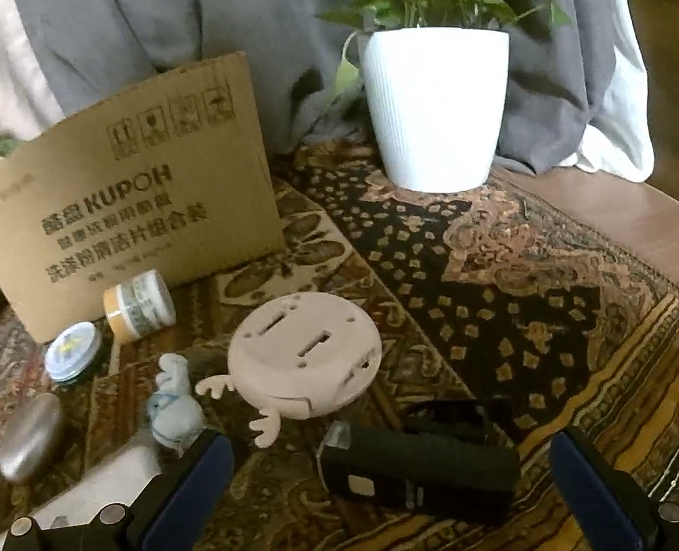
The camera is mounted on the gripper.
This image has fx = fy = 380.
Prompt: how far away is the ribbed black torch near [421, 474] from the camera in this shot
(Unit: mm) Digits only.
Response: 110

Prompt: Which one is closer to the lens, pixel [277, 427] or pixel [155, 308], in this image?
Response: pixel [277, 427]

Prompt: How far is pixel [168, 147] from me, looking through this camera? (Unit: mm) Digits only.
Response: 215

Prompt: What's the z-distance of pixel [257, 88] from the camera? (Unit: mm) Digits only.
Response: 363

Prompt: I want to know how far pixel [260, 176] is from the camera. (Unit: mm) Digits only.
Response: 248

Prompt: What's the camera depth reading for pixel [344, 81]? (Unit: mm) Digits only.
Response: 280

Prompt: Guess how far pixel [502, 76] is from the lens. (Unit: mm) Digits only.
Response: 279

